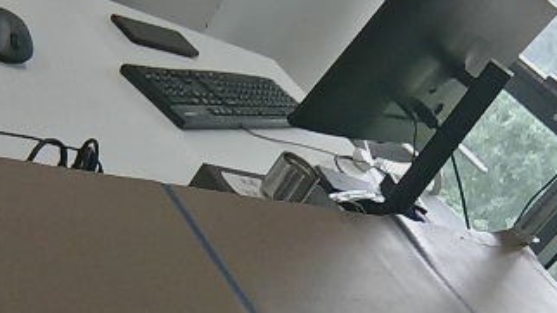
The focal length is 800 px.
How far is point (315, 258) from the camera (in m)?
0.781
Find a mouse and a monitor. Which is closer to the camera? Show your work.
Mouse: at (4, 37), depth: about 90.8 cm
Monitor: at (419, 73), depth: about 108.9 cm
Depths: 90.8 < 108.9
Closer to the camera: mouse
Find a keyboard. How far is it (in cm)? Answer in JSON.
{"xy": [199, 99], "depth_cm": 109.5}
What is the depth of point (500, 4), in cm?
109.2
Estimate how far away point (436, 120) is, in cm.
119.3
